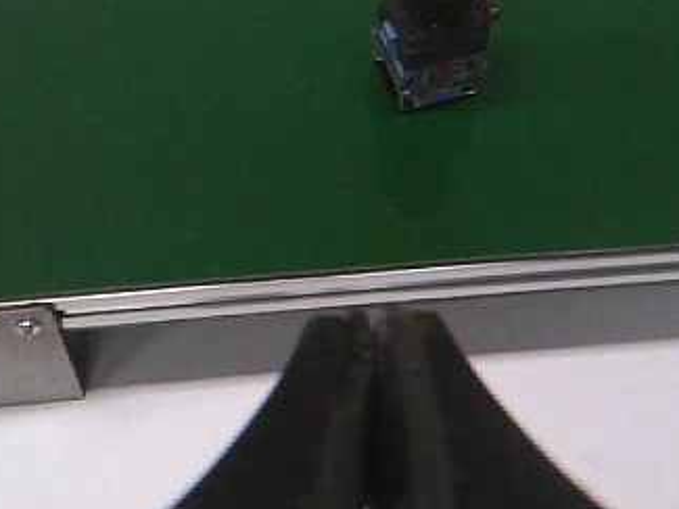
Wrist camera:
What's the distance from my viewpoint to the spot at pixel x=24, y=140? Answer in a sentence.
I'd say 14.4 in.

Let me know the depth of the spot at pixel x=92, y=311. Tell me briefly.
Estimated at 13.4 in.

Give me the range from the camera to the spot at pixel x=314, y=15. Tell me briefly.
15.8 in, roughly.

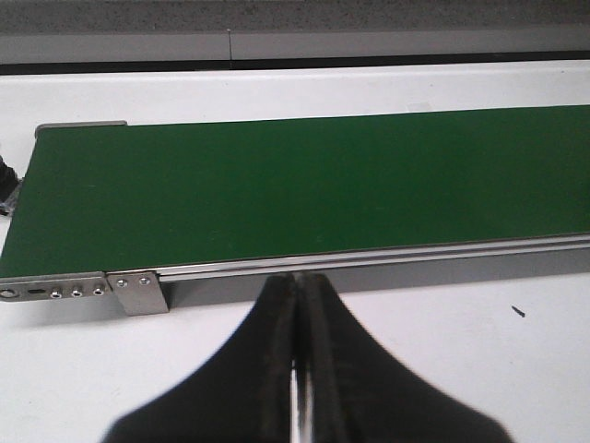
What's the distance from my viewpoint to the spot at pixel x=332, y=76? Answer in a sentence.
I'd say 22.9 in.

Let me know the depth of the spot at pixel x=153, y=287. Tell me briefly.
Estimated at 13.4 in.

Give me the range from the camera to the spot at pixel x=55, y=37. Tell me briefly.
20.4 in, roughly.

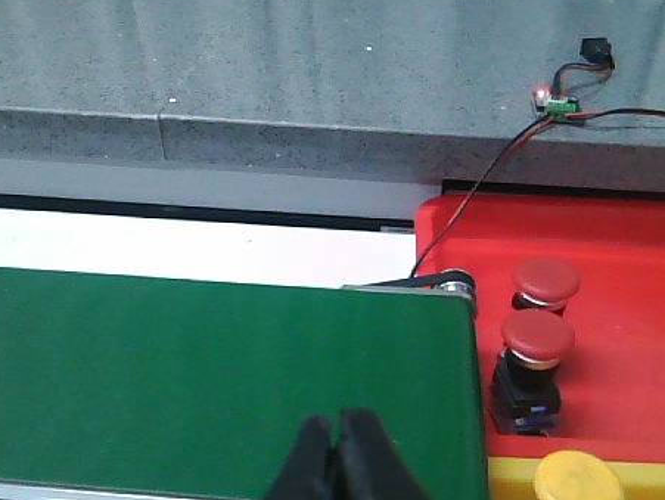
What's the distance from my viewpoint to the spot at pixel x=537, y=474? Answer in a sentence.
I'd say 12.5 in.

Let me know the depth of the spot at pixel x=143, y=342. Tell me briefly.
Estimated at 15.3 in.

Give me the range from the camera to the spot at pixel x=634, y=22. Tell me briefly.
28.9 in, roughly.

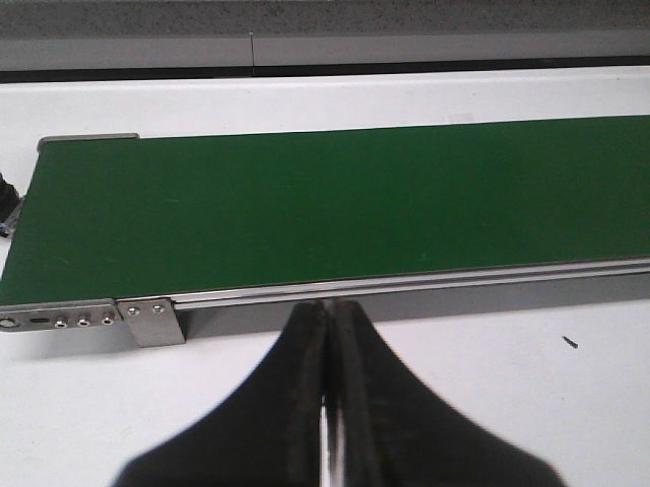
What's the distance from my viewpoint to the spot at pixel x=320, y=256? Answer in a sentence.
I'd say 13.9 in.

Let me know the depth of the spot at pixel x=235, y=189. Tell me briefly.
Estimated at 15.2 in.

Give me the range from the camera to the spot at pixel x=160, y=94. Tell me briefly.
21.7 in, roughly.

